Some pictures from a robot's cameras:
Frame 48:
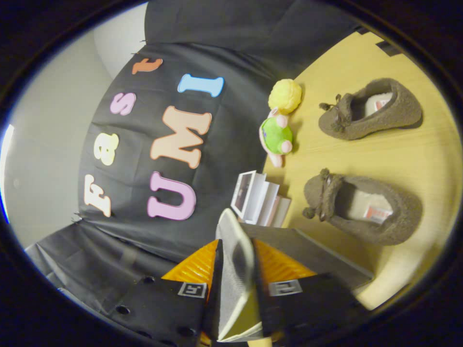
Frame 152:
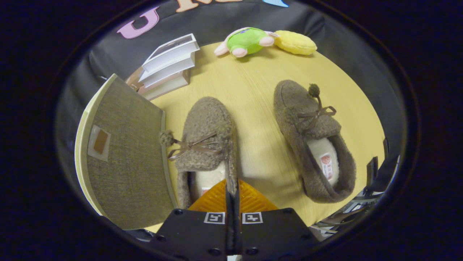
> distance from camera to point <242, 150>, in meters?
around 0.187 metres
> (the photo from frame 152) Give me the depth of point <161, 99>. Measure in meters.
around 0.285 metres
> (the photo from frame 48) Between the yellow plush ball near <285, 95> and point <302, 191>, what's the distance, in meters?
around 0.403 metres
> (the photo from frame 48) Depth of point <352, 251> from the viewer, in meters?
around 0.158 metres
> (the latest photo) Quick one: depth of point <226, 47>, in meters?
around 0.281 metres
